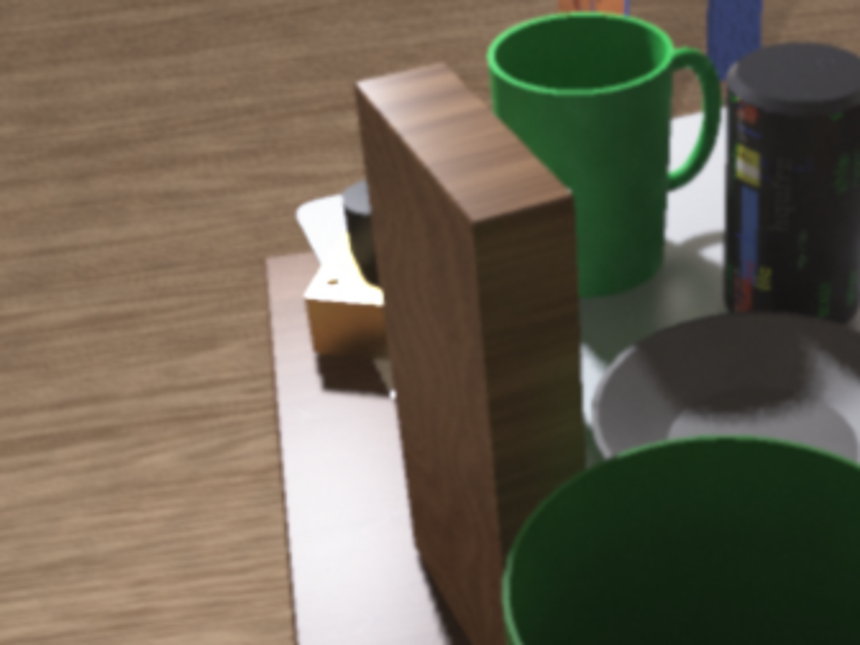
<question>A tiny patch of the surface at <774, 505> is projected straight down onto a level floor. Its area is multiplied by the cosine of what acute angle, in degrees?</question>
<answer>90</answer>
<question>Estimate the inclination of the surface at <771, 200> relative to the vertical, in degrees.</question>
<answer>0</answer>
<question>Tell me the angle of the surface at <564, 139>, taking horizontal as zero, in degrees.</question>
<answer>88</answer>
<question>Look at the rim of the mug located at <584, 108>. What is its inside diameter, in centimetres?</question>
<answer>8.1</answer>
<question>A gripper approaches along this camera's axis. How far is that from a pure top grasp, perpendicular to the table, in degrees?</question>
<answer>56</answer>
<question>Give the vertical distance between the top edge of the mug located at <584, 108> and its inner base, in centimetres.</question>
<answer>10.9</answer>
